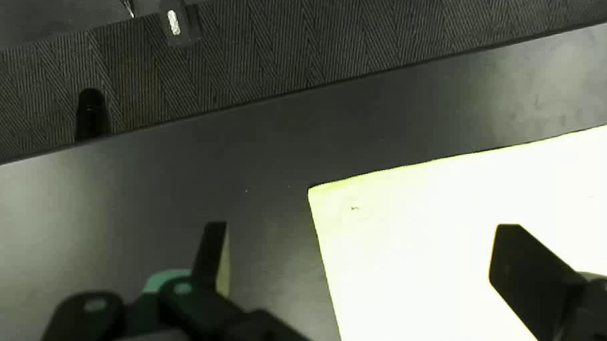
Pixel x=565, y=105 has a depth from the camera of 52.4 centimetres.
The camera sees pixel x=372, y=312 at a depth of 59.5 centimetres.
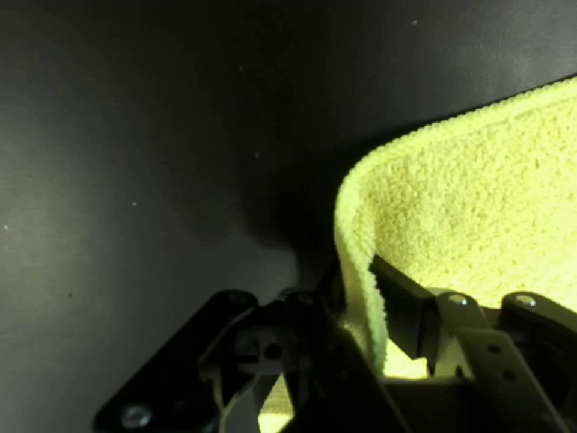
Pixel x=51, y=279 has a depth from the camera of 16.5 centimetres.
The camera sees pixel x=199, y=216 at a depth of 15.9 centimetres.
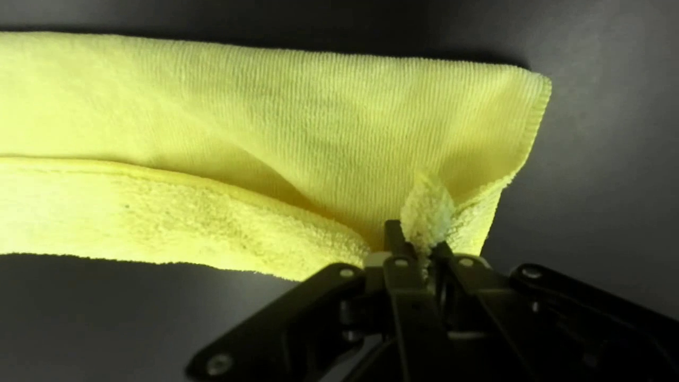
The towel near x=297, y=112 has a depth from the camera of 17.3 centimetres.
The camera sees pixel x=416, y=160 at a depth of 18.2 centimetres.
